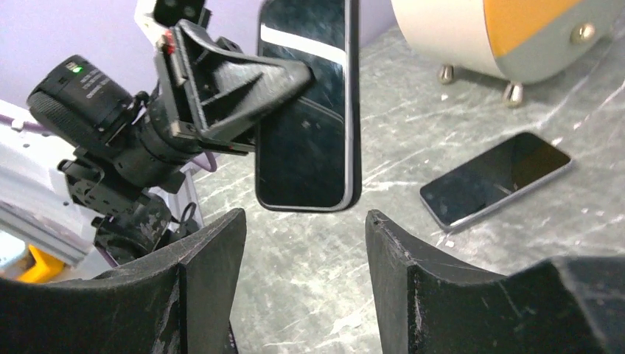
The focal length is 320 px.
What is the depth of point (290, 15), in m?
0.212
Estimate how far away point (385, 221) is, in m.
0.119
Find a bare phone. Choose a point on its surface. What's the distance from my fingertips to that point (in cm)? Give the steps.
Where the fingertips would meet: at (305, 215), depth ≈ 14.9 cm
Bare phone: at (524, 161), depth ≈ 34.5 cm
Forward = object depth − fingertip depth = 34.5 − 14.9 = 19.6 cm
Right of the fingertips ≈ 23.0 cm
Down from the fingertips ≈ -3.4 cm
Total distance = √(forward² + right² + down²) = √(19.6² + 23.0² + (-3.4)²) = 30.4 cm
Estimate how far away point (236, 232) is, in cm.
13.2
